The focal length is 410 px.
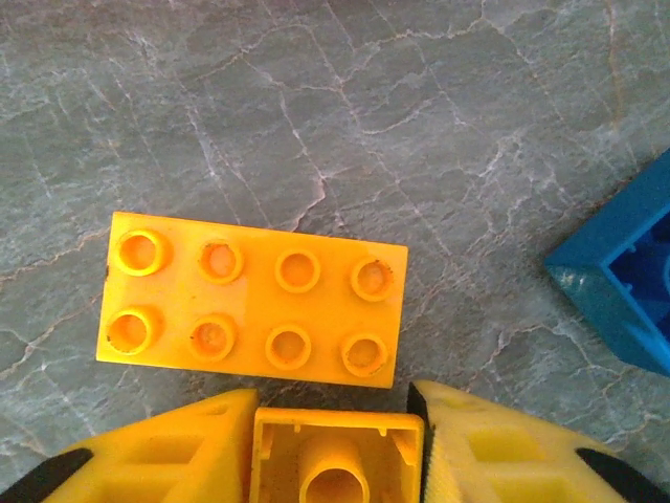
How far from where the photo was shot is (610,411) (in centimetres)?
10.4

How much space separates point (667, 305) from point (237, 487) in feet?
0.304

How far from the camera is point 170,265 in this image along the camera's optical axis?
0.282 feet

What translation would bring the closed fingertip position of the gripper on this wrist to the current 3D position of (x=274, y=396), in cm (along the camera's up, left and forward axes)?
(0.1, 1.4, 0.4)

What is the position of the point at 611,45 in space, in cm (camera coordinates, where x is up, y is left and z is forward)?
(5.3, -7.2, 10.4)

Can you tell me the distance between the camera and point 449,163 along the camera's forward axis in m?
0.101

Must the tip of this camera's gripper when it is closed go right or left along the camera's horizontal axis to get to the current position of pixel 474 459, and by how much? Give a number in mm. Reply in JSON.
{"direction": "right", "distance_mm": 20}

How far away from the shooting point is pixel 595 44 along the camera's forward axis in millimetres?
104

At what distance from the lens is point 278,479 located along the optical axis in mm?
79

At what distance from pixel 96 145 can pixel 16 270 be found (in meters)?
0.034

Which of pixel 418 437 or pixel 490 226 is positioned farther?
pixel 490 226

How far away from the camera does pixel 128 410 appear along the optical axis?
95mm

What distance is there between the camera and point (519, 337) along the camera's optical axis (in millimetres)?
102

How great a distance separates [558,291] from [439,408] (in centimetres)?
4.9

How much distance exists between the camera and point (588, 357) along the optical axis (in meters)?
0.104

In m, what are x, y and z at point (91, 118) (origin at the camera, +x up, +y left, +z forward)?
(0.031, 0.055, 0.094)

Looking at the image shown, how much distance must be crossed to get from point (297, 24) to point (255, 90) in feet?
0.062

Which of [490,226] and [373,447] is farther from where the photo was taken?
[490,226]

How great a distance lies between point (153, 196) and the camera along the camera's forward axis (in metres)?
0.095

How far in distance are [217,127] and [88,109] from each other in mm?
30

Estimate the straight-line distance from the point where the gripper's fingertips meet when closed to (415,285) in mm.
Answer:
34

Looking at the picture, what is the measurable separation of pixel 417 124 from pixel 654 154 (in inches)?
2.48

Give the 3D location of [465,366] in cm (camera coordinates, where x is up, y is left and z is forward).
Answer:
(-2.8, -3.3, 10.1)

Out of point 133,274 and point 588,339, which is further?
point 588,339
